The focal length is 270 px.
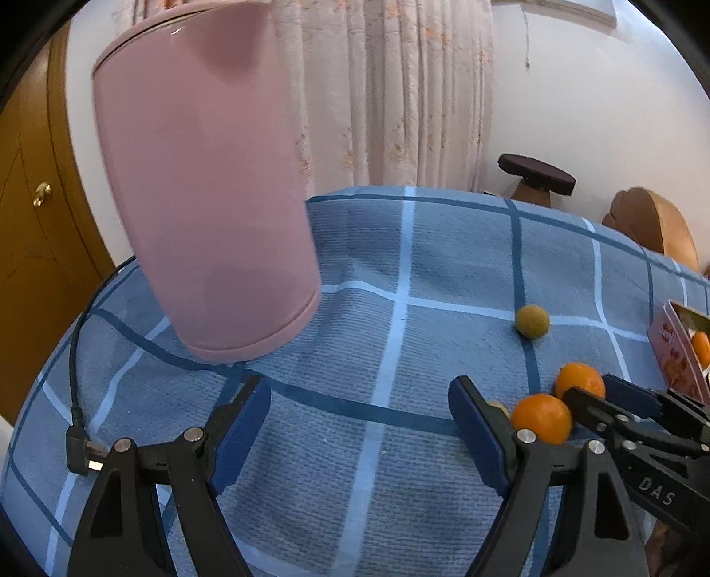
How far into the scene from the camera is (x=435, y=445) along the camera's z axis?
13.2cm

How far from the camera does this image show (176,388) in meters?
0.158

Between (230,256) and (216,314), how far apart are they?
0.041m

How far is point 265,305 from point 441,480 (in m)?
0.147

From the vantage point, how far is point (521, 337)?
0.606 ft

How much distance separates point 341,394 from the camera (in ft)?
0.517

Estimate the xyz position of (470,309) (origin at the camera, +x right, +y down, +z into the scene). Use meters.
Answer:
(0.092, 0.003, 0.209)

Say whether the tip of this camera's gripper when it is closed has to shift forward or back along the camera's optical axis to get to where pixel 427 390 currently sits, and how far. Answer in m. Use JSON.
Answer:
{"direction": "forward", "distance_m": 0.027}

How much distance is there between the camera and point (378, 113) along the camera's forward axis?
973mm

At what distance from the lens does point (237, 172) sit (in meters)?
0.115

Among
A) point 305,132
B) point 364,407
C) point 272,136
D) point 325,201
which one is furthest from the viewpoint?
point 305,132

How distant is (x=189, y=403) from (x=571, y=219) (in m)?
0.380

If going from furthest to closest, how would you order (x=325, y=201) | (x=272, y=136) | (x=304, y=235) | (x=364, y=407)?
1. (x=325, y=201)
2. (x=304, y=235)
3. (x=364, y=407)
4. (x=272, y=136)

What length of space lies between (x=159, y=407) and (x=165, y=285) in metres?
0.087

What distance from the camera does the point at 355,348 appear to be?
18.2cm

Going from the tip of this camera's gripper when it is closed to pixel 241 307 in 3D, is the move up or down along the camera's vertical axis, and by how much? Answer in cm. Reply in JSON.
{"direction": "up", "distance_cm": 3.3}

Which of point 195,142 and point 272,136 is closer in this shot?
point 195,142

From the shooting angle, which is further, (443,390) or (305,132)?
(305,132)

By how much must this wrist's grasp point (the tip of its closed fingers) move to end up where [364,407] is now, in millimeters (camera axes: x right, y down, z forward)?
(4, 24, 21)

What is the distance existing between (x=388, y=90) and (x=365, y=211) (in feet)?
3.462

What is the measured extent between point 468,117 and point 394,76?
0.972 metres

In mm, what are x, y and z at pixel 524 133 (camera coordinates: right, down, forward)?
(1424, -1468, 1661)

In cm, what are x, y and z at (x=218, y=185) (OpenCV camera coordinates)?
(-6.8, -5.9, 11.2)

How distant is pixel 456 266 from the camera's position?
0.730 ft

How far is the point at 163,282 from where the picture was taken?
0.136 metres

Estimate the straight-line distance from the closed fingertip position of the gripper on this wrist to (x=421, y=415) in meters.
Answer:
0.049

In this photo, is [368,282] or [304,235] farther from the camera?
[368,282]
